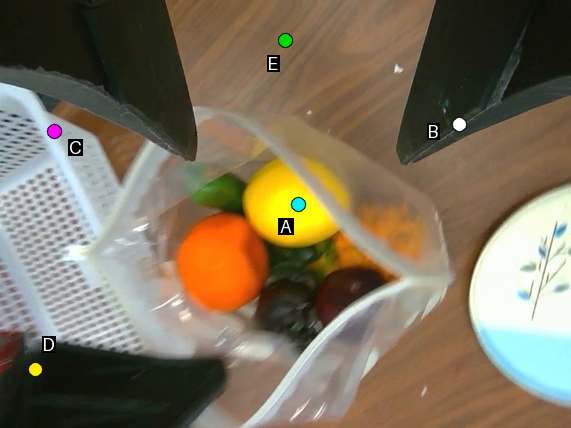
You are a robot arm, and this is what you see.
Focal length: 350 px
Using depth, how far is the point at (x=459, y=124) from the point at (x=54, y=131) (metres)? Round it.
They're about 0.30 m apart.
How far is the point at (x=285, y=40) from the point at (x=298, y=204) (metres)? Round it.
Roughly 0.19 m.
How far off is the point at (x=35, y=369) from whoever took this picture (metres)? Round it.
About 0.13 m.
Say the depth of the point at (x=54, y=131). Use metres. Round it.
Close to 0.29 m.
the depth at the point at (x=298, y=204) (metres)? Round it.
I'd estimate 0.23 m.
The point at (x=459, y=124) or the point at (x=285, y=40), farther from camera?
The point at (x=285, y=40) sits farther back.
